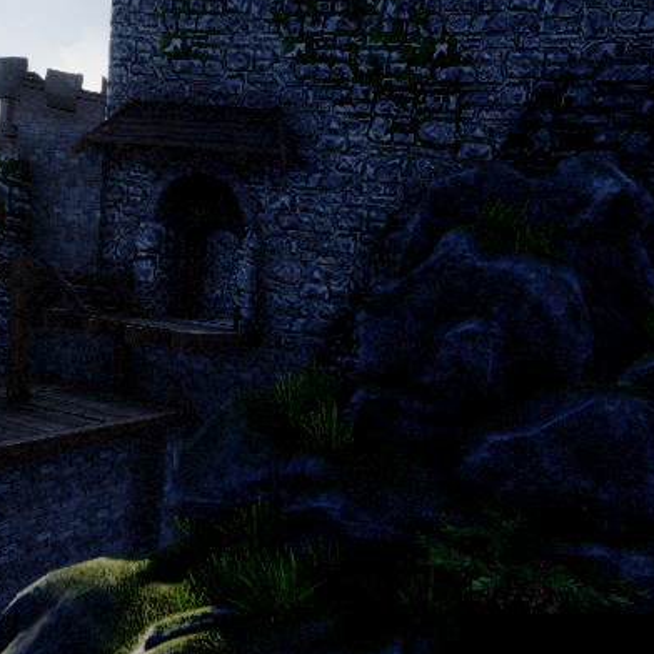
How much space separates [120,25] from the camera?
16.3 m

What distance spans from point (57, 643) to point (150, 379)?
30.2 ft

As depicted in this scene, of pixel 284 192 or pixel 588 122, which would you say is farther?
pixel 284 192

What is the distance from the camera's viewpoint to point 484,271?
27.2 feet

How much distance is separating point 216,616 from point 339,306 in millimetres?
8450

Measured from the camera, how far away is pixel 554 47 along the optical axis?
38.0ft

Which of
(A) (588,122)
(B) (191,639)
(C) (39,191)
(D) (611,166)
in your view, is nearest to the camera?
(B) (191,639)

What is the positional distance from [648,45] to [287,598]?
40.1 ft

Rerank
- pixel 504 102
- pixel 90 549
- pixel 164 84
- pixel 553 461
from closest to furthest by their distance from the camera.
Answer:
pixel 553 461 < pixel 504 102 < pixel 90 549 < pixel 164 84

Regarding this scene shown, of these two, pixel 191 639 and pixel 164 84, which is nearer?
pixel 191 639

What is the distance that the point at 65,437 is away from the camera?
1143 centimetres

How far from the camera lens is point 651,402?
611cm

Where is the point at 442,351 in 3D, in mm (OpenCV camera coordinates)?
(1848, 397, 8255)

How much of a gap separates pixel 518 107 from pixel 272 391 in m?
8.05

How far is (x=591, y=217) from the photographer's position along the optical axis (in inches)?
344

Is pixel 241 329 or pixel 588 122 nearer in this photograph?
pixel 588 122

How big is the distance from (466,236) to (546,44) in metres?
5.89

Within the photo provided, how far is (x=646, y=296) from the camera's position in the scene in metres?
8.74

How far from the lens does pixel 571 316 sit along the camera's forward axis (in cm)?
771

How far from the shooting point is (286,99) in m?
14.2

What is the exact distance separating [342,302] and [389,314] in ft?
12.9

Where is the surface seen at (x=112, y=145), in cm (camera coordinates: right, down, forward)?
(-539, -454, 1568)

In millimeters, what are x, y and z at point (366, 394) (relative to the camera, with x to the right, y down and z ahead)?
(685, 1154, 8855)
